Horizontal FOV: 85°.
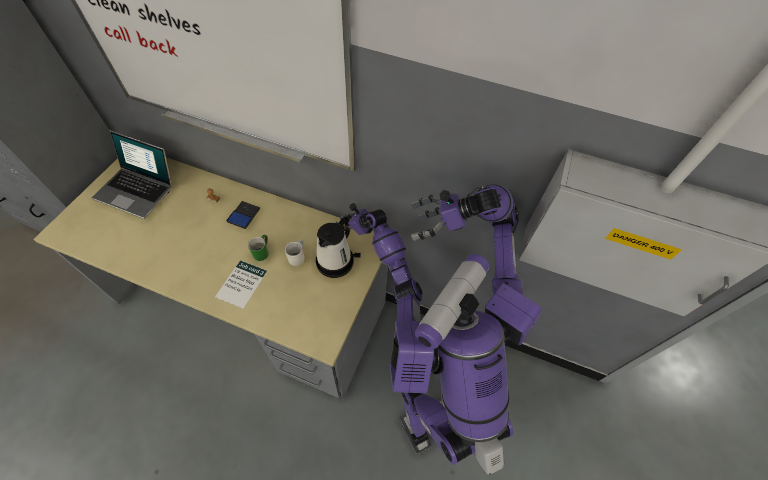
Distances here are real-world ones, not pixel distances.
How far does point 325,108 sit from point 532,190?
82.8 cm

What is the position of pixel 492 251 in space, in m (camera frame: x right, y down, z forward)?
(0.494, 0.052, 1.924)

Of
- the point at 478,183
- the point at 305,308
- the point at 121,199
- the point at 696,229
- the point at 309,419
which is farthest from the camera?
the point at 309,419

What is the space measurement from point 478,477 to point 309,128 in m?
1.942

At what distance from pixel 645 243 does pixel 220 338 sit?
229.0 cm

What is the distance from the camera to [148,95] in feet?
6.444

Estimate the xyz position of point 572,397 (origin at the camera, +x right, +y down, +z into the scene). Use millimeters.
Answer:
(1095, 915, 2454)

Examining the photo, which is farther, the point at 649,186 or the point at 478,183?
the point at 478,183

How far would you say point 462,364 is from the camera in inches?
50.42

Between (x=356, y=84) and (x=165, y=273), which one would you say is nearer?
(x=356, y=84)

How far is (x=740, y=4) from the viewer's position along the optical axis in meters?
0.904

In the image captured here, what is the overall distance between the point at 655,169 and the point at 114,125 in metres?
2.568

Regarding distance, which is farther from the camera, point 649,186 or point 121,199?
point 121,199

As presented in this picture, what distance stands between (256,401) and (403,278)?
1295mm

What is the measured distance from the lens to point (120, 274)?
1.952 m

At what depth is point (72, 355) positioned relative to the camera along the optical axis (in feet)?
8.188

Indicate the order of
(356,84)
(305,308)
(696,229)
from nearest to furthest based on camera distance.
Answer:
(696,229) < (356,84) < (305,308)

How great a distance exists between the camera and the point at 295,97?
1.612 m

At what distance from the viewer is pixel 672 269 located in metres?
1.337

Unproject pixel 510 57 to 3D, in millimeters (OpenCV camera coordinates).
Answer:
(355, -512, 1185)

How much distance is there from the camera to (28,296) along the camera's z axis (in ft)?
8.828

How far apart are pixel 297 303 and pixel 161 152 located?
103.5 centimetres

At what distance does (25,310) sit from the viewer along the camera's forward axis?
8.658 feet
